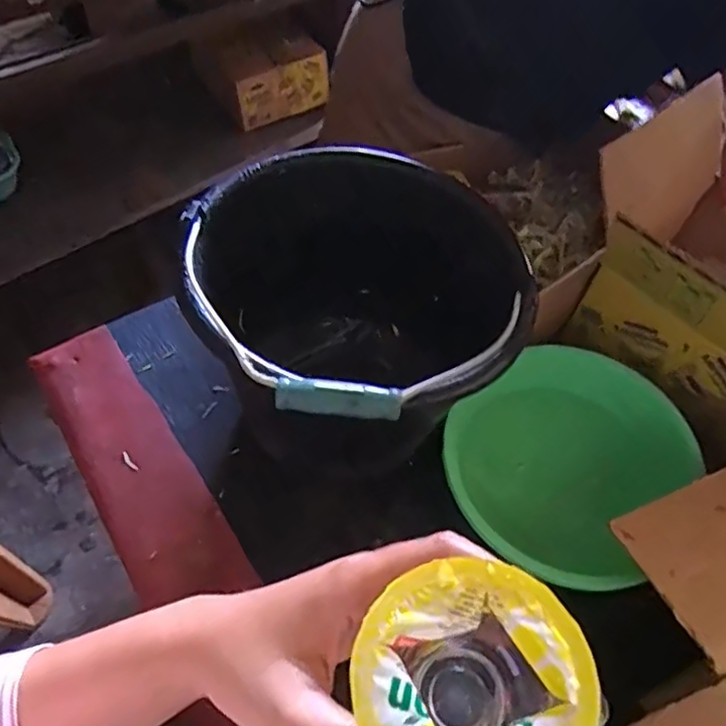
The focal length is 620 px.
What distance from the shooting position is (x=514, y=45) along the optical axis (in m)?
0.72

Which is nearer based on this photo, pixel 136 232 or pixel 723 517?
pixel 723 517

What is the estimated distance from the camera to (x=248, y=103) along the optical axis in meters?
1.48

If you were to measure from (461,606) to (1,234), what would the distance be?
131.8 cm

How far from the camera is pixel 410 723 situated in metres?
0.19

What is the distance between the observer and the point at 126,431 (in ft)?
2.07

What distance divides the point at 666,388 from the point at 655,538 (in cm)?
22.8

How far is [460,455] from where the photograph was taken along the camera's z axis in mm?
626

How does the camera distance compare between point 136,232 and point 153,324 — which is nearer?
point 153,324

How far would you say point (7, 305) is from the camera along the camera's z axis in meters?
1.34

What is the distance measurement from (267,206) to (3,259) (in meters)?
0.90

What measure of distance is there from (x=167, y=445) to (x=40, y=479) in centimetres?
77.4

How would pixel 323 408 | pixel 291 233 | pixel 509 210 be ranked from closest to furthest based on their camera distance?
pixel 323 408 < pixel 291 233 < pixel 509 210

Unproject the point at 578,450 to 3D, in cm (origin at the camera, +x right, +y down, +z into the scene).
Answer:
(21.7, 8.8, 62.4)

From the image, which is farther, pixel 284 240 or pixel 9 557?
pixel 9 557

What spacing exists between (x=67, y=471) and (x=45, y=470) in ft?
0.14

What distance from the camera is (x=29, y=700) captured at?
24.9cm

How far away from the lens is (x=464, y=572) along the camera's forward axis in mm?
207

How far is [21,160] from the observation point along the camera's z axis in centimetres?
123.2

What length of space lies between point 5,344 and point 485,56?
1149 millimetres

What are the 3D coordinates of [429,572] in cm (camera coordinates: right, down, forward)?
(2.2, 7.1, 20.9)

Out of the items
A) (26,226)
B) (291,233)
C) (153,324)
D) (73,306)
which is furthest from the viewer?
(73,306)

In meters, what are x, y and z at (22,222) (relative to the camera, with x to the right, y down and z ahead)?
(-0.689, -0.285, 1.256)
